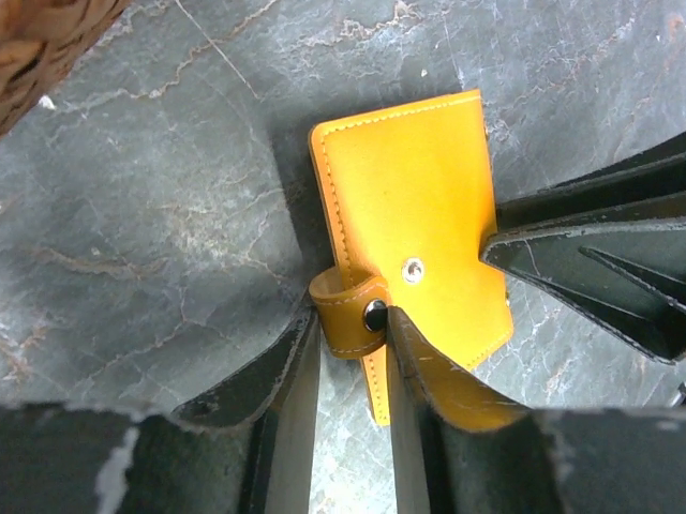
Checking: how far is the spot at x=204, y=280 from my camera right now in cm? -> Roughly 13.6 cm
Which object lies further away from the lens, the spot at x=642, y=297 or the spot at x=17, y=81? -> The spot at x=642, y=297
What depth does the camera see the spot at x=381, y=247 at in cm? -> Roughly 14.9 cm
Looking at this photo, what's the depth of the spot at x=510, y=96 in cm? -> Roughly 19.8 cm
